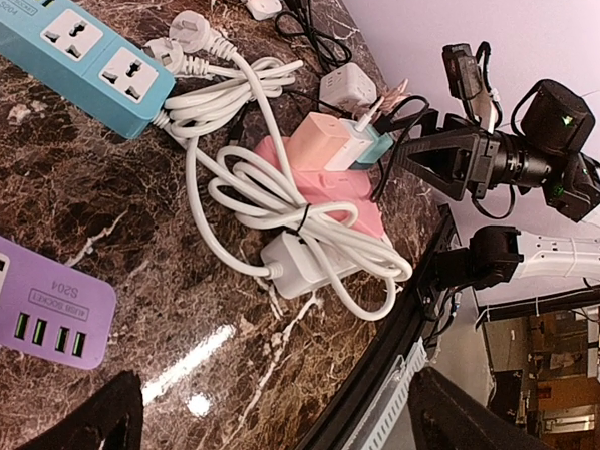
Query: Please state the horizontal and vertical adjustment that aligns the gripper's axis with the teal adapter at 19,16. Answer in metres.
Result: left by 0.161 metres / up by 0.137 metres
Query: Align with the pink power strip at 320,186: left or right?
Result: right
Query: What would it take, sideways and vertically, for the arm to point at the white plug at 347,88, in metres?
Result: right by 0.081 metres / up by 0.064 metres
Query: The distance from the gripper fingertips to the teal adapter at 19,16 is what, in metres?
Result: roughly 0.245 metres
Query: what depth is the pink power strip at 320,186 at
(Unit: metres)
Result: roughly 0.284 metres
